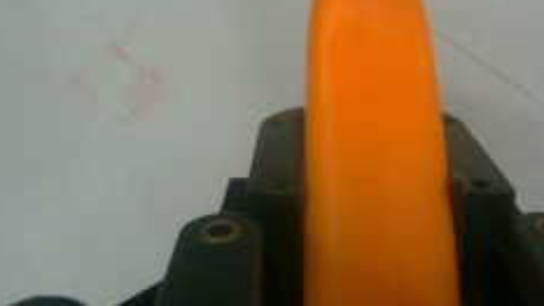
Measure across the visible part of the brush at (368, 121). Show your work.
Actual size ≈ 2.4 cm
Edges: (304, 121), (444, 121)
Size in pixels = 444 − 304 = 140 px
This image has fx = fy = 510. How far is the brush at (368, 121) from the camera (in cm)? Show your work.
Depth = focal length × actual size / size in pixels = 510 × 2.4 / 140 = 8.7 cm
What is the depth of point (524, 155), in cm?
15.3
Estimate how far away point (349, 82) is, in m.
0.088
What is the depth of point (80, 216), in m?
0.196
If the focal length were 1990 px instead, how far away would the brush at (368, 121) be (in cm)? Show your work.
Depth = focal length × actual size / size in pixels = 1990 × 2.4 / 140 = 34.1 cm
